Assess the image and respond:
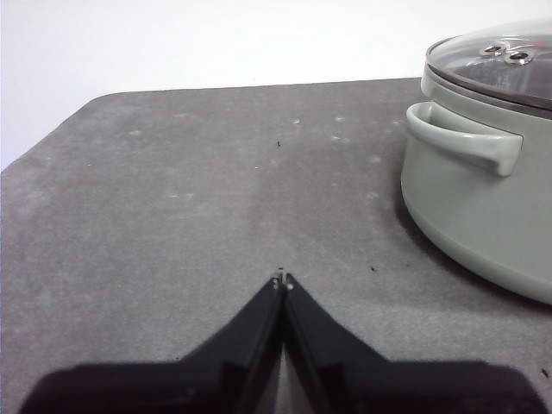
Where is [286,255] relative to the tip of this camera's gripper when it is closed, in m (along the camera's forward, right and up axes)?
(0.196, 0.004, -0.014)

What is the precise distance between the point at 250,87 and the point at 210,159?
0.312 m

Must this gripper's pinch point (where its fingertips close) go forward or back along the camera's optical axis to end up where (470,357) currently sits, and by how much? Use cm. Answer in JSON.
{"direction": "forward", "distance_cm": 10.5}

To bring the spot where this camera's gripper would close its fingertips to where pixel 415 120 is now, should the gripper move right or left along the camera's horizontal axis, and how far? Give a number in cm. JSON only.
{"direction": "right", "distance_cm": 8.1}

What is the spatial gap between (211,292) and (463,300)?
18.2 cm

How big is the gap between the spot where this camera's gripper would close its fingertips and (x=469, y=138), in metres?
0.150

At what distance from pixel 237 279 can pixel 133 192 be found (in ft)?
0.637

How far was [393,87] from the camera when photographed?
69.8cm

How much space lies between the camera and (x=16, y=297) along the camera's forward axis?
1.001 ft

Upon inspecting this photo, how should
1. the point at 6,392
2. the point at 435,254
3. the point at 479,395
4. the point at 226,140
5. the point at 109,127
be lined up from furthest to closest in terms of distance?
the point at 109,127 > the point at 226,140 > the point at 435,254 > the point at 6,392 > the point at 479,395

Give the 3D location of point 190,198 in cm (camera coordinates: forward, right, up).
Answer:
(41.6, -9.8, 0.9)

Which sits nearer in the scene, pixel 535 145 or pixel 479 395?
pixel 479 395

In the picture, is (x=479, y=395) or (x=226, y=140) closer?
(x=479, y=395)

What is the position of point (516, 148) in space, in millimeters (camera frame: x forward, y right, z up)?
(218, 129, 32)

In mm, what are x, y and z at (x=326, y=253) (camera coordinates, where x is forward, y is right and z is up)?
(329, 37, -39)

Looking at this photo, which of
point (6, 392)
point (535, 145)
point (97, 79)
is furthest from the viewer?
point (97, 79)

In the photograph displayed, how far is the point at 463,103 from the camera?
0.800ft

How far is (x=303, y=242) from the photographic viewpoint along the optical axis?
34.2 centimetres

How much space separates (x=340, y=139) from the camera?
1.728ft

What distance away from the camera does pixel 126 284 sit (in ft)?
1.018

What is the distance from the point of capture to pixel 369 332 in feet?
0.846

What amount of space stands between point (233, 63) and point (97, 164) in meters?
0.356

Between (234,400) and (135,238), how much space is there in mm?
325

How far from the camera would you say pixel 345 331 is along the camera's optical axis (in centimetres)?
9.1

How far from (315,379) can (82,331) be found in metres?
0.251

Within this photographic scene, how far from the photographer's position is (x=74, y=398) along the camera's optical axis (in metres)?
0.052

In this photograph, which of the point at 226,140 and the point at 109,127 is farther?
the point at 109,127
